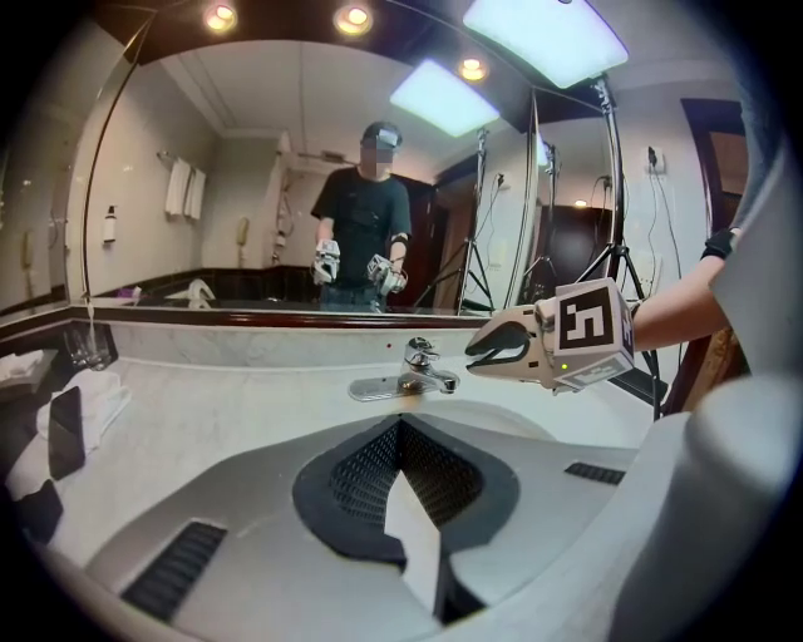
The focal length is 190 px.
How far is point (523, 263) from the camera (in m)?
0.84
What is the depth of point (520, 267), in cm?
86.0
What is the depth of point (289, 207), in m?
1.64
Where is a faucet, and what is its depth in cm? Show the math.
Pixel: (419, 375)
Endpoints: (428, 341), (428, 385)
Size in pixels = 385 - 341 = 44 px
Physical size: about 8.5 cm
Depth = focal length * physical size / size in pixels = 190 * 8.5 / 44 = 36.7 cm
